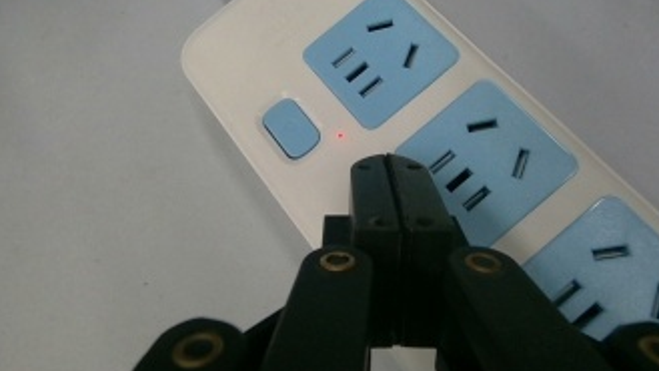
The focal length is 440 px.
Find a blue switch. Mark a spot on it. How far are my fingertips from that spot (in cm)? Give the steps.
Where the fingertips would meet: at (374, 183), depth ≈ 11.2 cm
Blue switch: at (289, 127), depth ≈ 12.6 cm
Ahead = object depth - fingertip depth = 12.6 - 11.2 = 1.4 cm
Right of the fingertips ≈ -2.3 cm
Down from the fingertips ≈ -1.5 cm
Straight-line distance = sqrt(ahead^2 + right^2 + down^2) = sqrt(1.4^2 + (-2.3)^2 + (-1.5)^2) = 3.1 cm
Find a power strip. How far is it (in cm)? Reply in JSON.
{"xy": [247, 39], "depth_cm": 13.7}
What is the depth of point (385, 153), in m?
0.118
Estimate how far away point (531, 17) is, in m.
0.151
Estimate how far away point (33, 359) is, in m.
0.153
